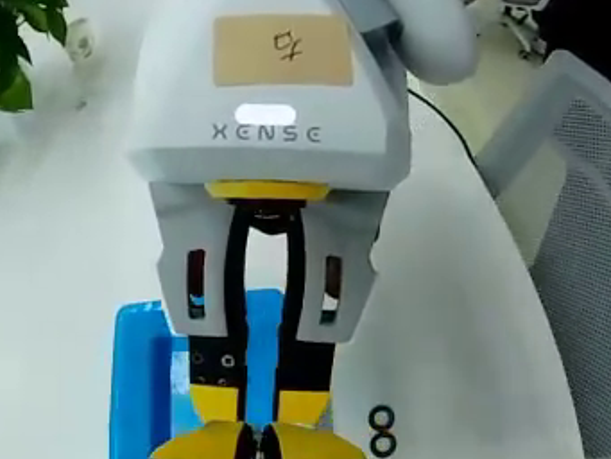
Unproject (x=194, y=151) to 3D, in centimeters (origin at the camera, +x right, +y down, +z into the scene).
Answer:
(-1.9, -1.4, 6.4)

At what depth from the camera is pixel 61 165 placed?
41.3cm

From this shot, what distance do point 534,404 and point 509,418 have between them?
0.088 feet

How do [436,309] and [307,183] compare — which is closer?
[307,183]

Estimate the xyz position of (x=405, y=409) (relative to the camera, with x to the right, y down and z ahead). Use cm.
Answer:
(7.6, 12.8, 24.5)

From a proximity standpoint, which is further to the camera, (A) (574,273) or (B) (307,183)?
(A) (574,273)

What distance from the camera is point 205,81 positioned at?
62 millimetres

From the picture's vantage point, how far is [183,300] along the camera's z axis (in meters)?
0.137

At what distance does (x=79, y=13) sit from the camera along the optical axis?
799mm

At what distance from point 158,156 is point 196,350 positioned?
0.098m

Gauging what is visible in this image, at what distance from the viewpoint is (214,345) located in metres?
0.141

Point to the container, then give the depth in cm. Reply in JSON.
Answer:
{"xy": [144, 395], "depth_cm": 24.0}

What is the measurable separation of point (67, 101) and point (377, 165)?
627mm

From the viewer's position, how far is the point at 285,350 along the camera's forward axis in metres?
0.144

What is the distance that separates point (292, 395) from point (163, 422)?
0.157m

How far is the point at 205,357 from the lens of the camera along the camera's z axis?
14.0 cm

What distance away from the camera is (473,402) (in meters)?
0.244

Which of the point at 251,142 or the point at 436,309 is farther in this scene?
the point at 436,309
